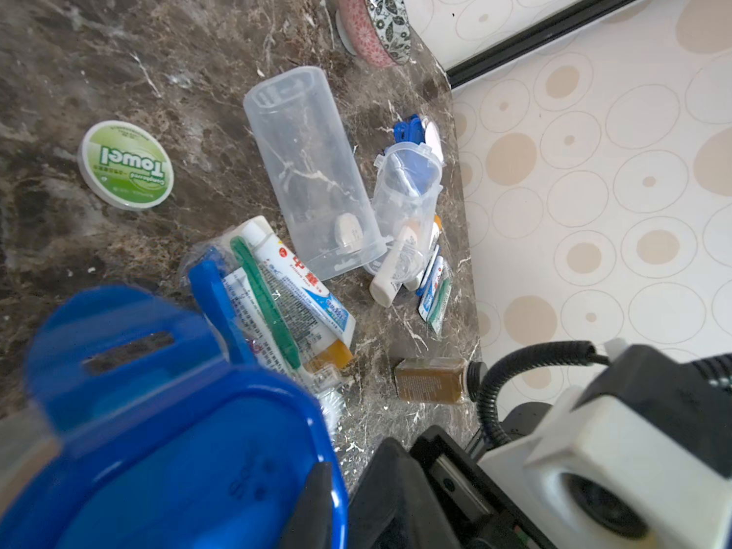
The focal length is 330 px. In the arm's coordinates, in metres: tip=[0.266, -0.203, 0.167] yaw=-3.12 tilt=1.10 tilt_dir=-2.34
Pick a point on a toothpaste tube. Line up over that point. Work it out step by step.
Toothpaste tube: pixel (273, 255)
Spot straight below the gripper: (134, 426)
Gap right in the image ≈ 0.048 m
Gap up in the image ≈ 0.096 m
Image right, in the arm's axes = (cos(yaw), sin(yaw)) = (cos(-3.12), sin(-3.12)) = (-1.000, -0.022)
Image up, in the arm's axes = (-sin(yaw), cos(yaw)) = (0.022, -1.000)
Move = gap right × image right + gap up × image up = 0.048 × (-1.000, -0.022) + 0.096 × (0.022, -1.000) = (-0.046, -0.097) m
Target = tip + move = (0.266, -0.203) + (-0.046, -0.097) = (0.220, -0.300) m
Length of the move = √((-0.046)² + (-0.097)²) = 0.107 m
Lined up to begin with (within 0.02 m)? 0.107 ≥ 0.02, so no
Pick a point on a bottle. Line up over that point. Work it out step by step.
Bottle: pixel (440, 380)
Spot straight below the gripper: (134, 426)
Gap right in the image ≈ 0.289 m
Gap up in the image ≈ 0.014 m
Image right, in the arm's axes = (cos(yaw), sin(yaw)) = (cos(-3.12), sin(-3.12)) = (-1.000, -0.022)
Image up, in the arm's axes = (-sin(yaw), cos(yaw)) = (0.022, -1.000)
Move = gap right × image right + gap up × image up = 0.289 × (-1.000, -0.022) + 0.014 × (0.022, -1.000) = (-0.289, -0.020) m
Target = tip + move = (0.266, -0.203) + (-0.289, -0.020) = (-0.023, -0.223) m
Length of the move = √((-0.289)² + (-0.020)²) = 0.290 m
Lined up to begin with (within 0.02 m)? 0.290 ≥ 0.02, so no
